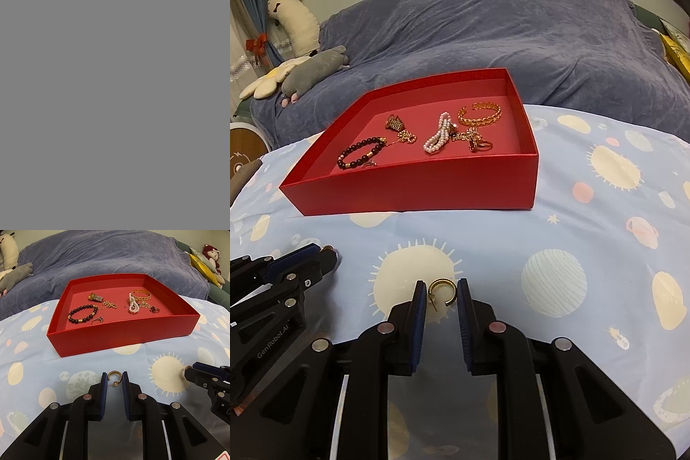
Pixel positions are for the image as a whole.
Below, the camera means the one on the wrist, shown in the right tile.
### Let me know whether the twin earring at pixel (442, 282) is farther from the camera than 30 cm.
No

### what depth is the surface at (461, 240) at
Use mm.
158 mm

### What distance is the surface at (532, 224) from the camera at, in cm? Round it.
16 cm

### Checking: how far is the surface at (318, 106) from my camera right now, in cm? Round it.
68 cm

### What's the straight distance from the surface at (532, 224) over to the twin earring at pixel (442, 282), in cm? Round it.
8 cm

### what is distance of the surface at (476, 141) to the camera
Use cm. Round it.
22 cm

